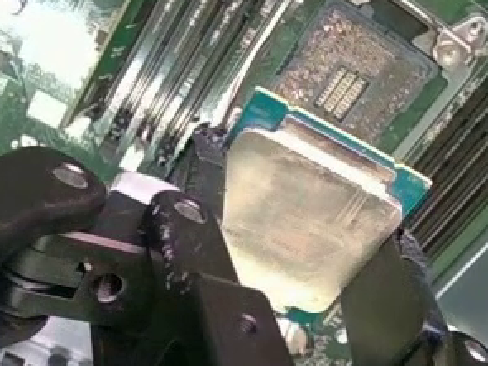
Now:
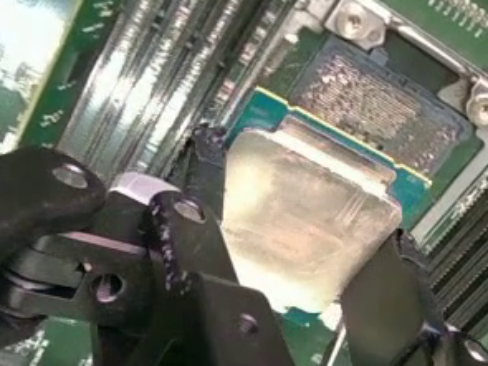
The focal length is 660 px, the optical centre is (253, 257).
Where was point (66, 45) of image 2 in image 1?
out of view
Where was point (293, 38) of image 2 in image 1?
out of view
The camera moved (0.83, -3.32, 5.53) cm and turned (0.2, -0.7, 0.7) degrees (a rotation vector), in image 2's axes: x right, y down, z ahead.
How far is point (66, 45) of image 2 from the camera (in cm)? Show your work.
In image 1: out of view, so can't triangulate
Depth by eye ≈ 15.2 cm
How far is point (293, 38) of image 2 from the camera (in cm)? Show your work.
In image 1: out of view, so can't triangulate
Depth by eye ≈ 17.9 cm
